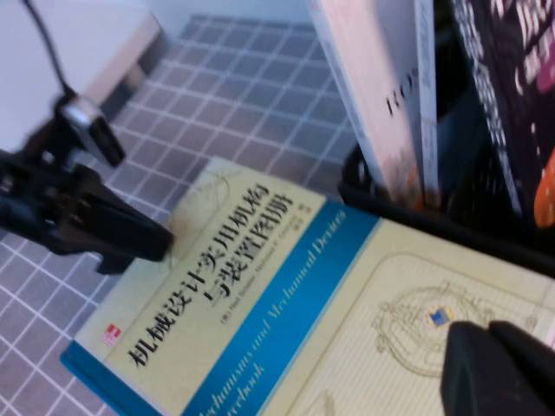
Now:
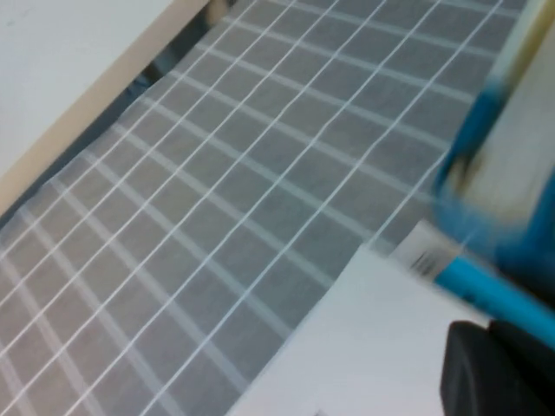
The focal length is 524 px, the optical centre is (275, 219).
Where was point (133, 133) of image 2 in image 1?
hidden
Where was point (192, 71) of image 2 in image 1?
[130, 120]
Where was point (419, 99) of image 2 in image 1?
[297, 124]
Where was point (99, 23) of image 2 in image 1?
[45, 90]
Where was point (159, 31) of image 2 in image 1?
[98, 92]
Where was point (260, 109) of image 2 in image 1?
[188, 142]
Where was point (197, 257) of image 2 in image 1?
hidden
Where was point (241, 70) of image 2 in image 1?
[169, 116]
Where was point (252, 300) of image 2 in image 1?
hidden
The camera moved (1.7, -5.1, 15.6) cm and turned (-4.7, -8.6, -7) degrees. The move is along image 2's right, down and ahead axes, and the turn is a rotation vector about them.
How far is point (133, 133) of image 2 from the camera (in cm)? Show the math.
In image 1: hidden, so can't triangulate
Depth ~ 47.4 cm
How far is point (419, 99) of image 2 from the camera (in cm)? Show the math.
In image 1: (297, 124)
Lens distortion: small
With the camera's turn undone = (297, 124) rotated by (4.7, 8.6, 7) degrees = (393, 85)
Shift in x = 393 - 419 = -26 px
Pixels from centre = 393 - 275 = 118 px
Depth = (focal length * move right - pixels from centre * move ahead) / shift = (524 * 1.7 - 118 * 15.6) / (-26) = (890.8 - 1840.8) / (-26) = -950 / (-26) = 36.5 cm
